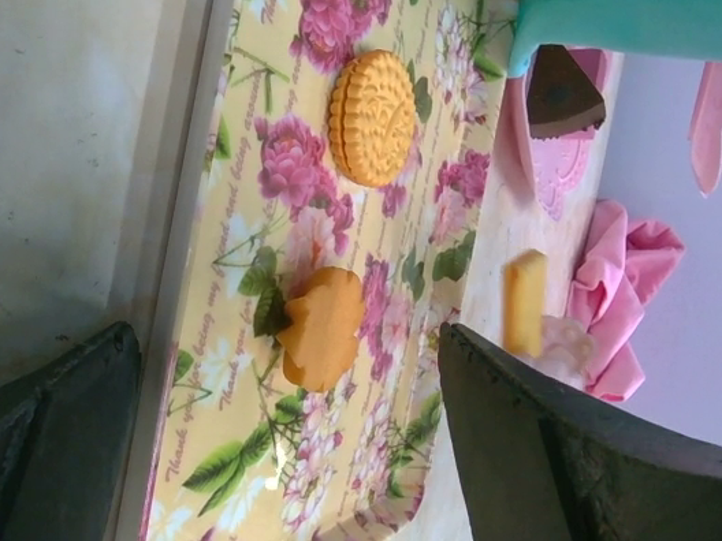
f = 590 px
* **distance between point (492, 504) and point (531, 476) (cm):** 2.0
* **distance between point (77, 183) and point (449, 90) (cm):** 21.0
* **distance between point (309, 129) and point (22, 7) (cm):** 10.0
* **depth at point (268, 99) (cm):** 17.4
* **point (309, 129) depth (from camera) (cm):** 19.5
